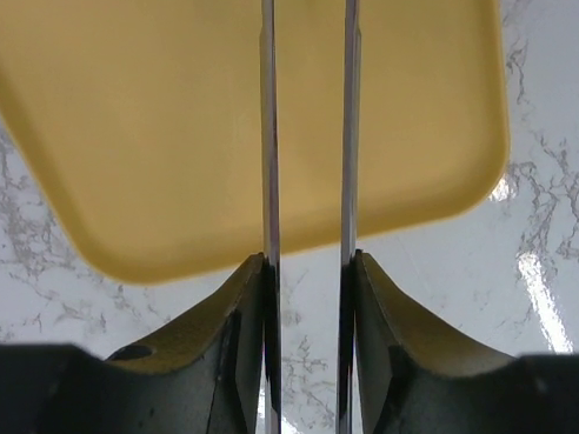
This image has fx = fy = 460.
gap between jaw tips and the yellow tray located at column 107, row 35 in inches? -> 5 inches.
